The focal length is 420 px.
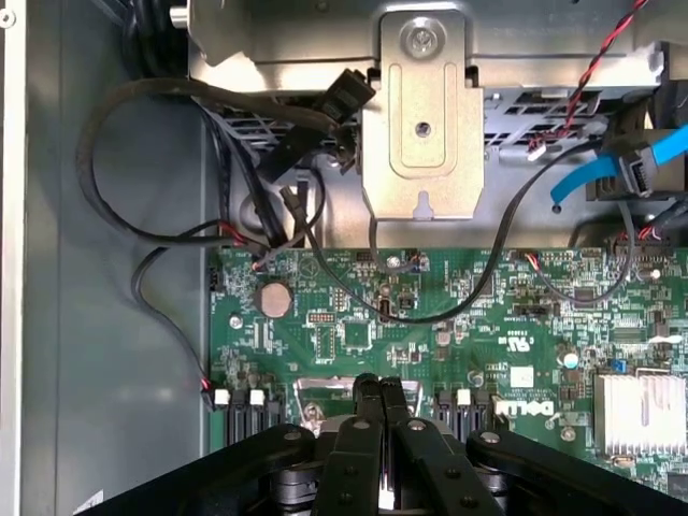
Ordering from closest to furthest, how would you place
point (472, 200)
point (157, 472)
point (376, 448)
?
point (376, 448)
point (472, 200)
point (157, 472)

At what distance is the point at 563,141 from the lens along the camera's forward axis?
24.4 centimetres

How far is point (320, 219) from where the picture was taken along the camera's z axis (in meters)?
0.267

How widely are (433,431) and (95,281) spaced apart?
12.7cm

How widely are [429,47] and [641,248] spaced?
171 mm

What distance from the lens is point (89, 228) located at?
0.150 m

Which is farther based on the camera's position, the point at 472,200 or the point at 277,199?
the point at 277,199

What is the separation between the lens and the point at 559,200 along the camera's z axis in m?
0.147

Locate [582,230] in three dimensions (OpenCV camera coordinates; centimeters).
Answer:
(14.7, -2.0, 25.9)

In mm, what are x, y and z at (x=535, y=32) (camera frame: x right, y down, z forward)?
(77, -93, 169)

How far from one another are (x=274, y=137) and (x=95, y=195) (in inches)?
4.75

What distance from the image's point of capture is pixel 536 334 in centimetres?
24.5

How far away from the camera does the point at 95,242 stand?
0.152 m

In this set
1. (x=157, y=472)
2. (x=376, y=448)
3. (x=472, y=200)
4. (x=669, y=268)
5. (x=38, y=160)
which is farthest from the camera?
(x=669, y=268)

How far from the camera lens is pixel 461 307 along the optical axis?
233 mm

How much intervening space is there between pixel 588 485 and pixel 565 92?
0.506 feet

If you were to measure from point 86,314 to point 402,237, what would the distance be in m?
0.175

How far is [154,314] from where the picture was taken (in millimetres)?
191

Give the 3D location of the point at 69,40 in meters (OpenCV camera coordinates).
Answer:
(-0.091, -0.074, 0.139)

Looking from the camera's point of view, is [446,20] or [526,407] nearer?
[446,20]

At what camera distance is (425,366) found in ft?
0.815

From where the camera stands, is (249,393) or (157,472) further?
(249,393)

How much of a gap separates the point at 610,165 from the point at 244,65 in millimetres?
144
